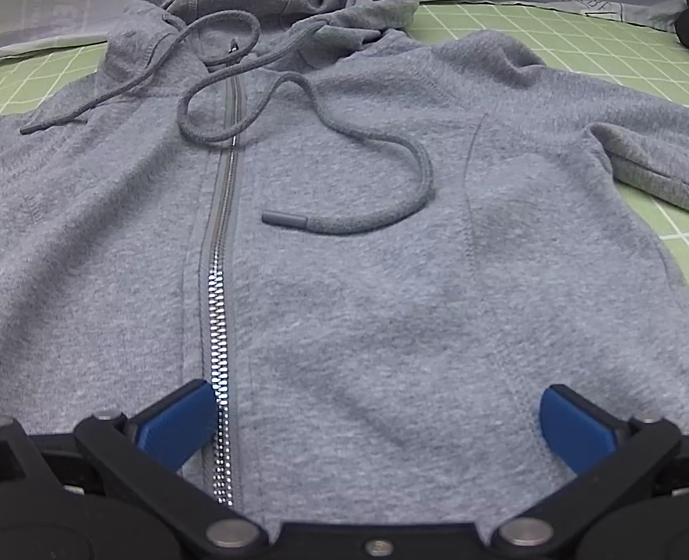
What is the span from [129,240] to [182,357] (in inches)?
2.61

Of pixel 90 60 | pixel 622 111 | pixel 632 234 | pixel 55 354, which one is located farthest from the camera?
pixel 90 60

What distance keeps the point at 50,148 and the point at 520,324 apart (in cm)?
28.6

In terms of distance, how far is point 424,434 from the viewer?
14.0cm

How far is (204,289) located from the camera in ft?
0.585

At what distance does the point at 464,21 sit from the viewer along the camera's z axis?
417mm

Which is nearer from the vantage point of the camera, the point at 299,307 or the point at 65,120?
the point at 299,307

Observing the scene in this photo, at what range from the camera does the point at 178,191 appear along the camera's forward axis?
224mm

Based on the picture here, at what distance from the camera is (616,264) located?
0.184m

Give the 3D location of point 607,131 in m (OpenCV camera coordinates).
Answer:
(0.134, -0.076, 0.224)

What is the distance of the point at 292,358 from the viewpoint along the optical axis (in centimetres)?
15.9

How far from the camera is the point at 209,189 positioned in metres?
0.227

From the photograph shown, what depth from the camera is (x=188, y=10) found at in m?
0.359

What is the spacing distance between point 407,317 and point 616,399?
0.245 ft

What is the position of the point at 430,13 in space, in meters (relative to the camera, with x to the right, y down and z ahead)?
(0.079, -0.255, 0.427)

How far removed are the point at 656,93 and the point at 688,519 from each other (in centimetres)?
39.3

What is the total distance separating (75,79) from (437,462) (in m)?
0.400

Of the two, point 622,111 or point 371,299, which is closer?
point 371,299

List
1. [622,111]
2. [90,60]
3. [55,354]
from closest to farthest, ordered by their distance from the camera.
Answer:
[55,354] → [622,111] → [90,60]

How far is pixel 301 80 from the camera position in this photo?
0.273m

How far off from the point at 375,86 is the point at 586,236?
0.150 meters

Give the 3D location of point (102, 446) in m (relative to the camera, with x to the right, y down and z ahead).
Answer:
(-0.042, 0.029, 0.076)

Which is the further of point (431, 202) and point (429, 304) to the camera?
point (431, 202)
